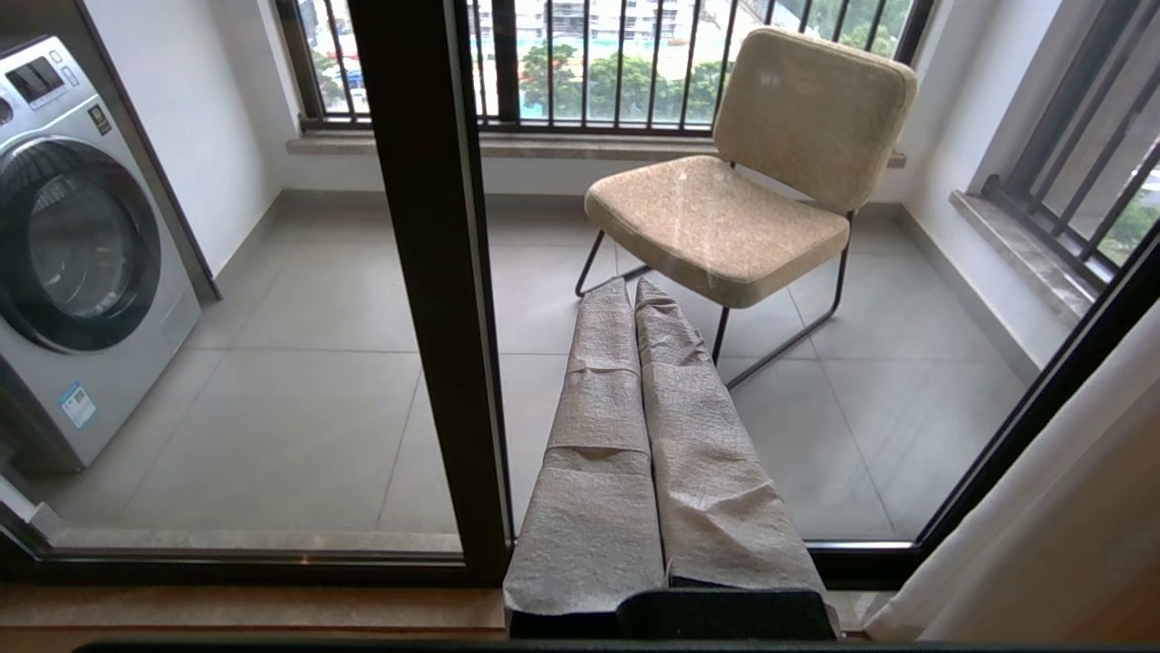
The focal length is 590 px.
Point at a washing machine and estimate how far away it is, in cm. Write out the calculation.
Position in the image: (98, 302)
Edge pixels: (100, 96), (100, 452)
Size in pixels = 452 - 96 = 356 px
Actual size ≈ 85.1 cm
Distance = focal length × actual size / size in pixels = 590 × 85.1 / 356 = 141.0 cm
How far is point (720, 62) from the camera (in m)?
2.037
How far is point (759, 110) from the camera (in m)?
1.722
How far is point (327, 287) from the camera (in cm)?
192.4
